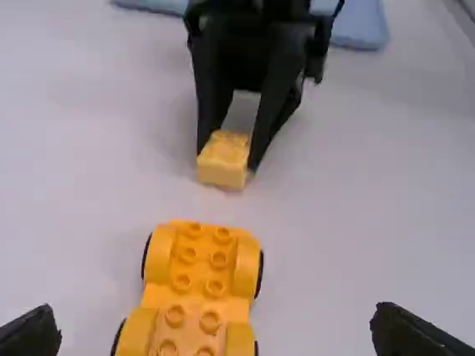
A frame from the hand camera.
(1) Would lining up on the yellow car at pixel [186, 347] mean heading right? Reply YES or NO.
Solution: NO
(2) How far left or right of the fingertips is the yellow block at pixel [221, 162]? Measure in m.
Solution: 0.004 m right
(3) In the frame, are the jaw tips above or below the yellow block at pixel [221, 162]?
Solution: Below
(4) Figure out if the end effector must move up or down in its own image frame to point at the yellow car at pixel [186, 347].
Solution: Down
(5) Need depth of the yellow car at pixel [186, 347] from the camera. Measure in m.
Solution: ~0.137 m
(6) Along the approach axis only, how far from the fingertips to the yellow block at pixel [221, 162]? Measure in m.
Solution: ~0.136 m
